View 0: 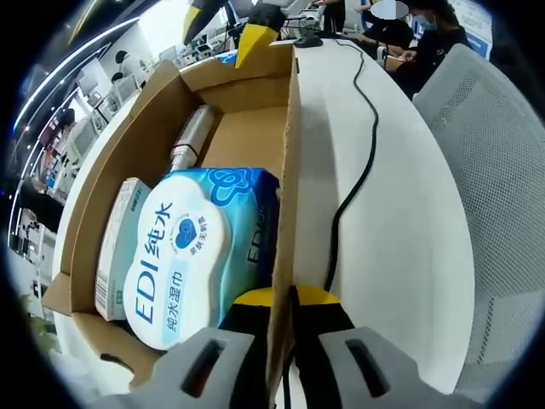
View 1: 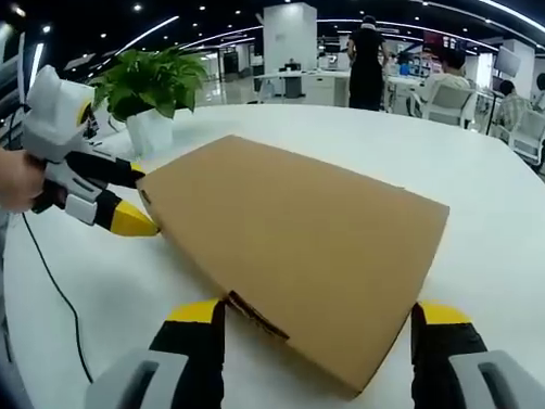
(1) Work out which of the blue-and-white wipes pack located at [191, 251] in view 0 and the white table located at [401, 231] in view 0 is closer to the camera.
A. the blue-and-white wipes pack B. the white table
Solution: A.
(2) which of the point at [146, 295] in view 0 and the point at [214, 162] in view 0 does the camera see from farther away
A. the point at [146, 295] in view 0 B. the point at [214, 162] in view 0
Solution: B.
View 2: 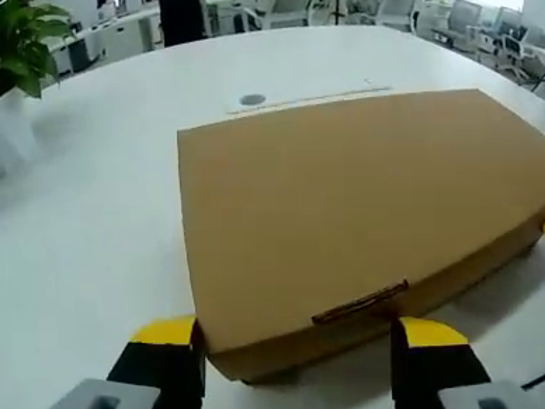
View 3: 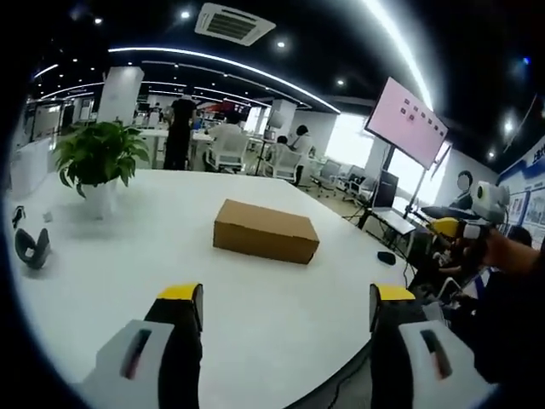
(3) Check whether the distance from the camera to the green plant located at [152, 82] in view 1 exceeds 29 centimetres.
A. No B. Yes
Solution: B.
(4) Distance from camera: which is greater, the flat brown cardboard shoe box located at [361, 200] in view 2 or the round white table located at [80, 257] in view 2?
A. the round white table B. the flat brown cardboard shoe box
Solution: A.
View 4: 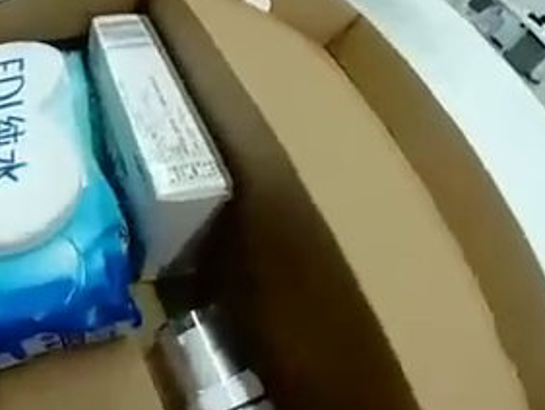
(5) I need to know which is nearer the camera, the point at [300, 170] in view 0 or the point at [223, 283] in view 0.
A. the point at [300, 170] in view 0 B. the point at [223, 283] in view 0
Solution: B.
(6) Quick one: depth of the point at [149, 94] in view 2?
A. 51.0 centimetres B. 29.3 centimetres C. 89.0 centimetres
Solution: A.
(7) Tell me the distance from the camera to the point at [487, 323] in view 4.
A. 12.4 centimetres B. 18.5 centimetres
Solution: B.
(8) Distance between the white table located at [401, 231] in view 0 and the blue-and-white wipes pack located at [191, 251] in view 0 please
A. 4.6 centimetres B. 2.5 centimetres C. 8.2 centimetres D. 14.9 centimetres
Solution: D.
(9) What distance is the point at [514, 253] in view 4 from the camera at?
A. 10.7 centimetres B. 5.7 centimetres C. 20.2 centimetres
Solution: C.
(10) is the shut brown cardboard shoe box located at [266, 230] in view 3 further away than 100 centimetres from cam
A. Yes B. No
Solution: B.
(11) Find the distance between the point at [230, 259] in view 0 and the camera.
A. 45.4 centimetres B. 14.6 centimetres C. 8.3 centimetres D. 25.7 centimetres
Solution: C.
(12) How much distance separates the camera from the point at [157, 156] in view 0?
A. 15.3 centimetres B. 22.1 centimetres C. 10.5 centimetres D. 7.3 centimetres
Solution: A.
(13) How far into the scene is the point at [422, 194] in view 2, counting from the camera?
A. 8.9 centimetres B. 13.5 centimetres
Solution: B.
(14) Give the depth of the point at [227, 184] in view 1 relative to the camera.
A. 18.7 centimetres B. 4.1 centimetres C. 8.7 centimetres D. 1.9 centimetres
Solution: A.
